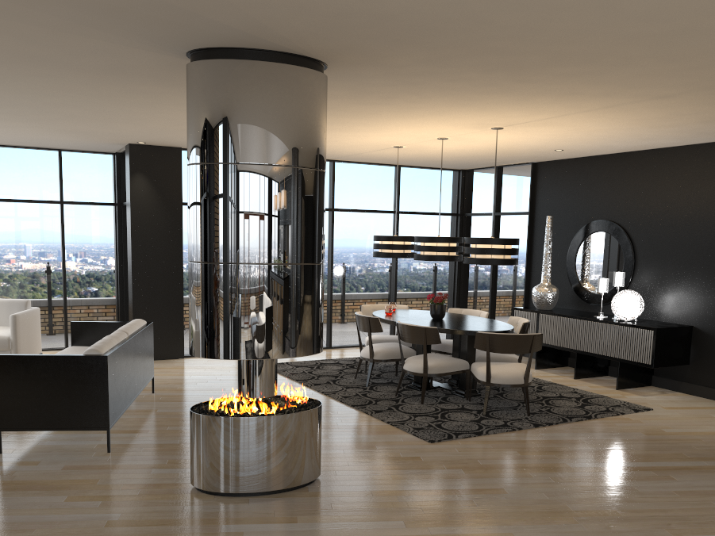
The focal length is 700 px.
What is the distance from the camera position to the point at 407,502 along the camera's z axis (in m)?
4.33

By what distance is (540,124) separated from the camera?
22.2ft

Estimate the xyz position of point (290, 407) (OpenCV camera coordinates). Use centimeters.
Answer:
(-45, 93, 462)

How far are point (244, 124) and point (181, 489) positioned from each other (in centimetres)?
235

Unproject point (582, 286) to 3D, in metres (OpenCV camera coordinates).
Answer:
(2.91, 0.25, 9.11)

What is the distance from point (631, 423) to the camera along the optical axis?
6441mm

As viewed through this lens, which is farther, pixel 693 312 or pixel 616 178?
pixel 616 178

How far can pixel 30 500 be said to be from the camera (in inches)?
165

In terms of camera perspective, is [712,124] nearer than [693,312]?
Yes

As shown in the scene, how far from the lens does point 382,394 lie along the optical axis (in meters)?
7.30

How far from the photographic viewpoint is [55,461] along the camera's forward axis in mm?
4945

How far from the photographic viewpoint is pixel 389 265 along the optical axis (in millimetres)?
10770

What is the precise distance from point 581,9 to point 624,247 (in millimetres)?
5674

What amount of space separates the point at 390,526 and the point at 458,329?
127 inches

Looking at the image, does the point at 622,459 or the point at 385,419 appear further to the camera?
the point at 385,419

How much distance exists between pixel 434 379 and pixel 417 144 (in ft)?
9.02

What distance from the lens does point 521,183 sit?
10.2m

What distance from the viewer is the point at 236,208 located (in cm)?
424

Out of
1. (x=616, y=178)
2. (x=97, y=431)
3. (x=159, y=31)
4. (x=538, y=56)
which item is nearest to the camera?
(x=159, y=31)

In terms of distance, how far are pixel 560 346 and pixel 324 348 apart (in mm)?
3412

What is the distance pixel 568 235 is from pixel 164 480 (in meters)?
6.55

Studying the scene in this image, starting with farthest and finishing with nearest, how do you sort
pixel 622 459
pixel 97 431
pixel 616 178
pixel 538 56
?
pixel 616 178
pixel 97 431
pixel 622 459
pixel 538 56

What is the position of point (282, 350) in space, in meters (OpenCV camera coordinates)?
(-0.47, 0.52, 4.36)
